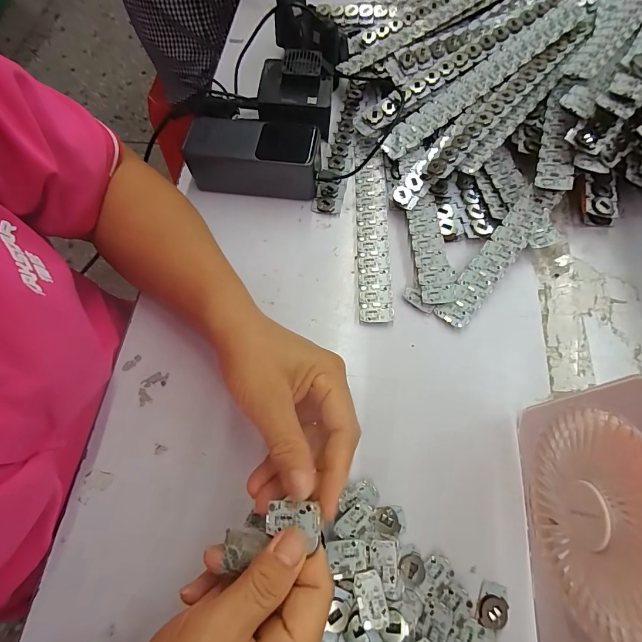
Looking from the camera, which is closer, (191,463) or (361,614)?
(361,614)

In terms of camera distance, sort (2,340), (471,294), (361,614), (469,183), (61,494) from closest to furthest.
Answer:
1. (2,340)
2. (361,614)
3. (61,494)
4. (471,294)
5. (469,183)

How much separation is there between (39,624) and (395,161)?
479 millimetres

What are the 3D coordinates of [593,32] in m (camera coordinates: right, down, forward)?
(0.276, -0.292, 0.358)

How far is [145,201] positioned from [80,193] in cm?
4.4

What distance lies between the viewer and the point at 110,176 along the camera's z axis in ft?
0.95

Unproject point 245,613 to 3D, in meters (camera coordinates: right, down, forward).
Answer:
(-0.035, 0.133, 0.161)

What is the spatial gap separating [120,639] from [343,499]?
6.74 inches

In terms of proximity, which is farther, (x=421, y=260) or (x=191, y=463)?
(x=421, y=260)

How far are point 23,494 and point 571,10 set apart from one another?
62.9 cm

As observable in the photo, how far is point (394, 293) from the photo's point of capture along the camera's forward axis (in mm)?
326

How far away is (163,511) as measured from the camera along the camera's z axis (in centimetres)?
26.5

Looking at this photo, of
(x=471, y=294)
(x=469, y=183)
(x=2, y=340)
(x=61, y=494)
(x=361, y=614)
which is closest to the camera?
(x=2, y=340)

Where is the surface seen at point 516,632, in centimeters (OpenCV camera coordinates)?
(12.8, 20.4, 23.1)

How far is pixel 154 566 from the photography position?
9.88 inches

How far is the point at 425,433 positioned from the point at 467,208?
22.2 cm

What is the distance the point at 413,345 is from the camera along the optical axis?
309 millimetres

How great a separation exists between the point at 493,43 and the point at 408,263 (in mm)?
259

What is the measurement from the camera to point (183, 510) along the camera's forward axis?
0.26m

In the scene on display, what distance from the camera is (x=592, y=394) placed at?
0.20 m

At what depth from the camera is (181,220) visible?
29.2 centimetres

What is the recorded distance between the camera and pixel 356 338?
12.42 inches

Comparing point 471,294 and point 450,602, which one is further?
point 471,294
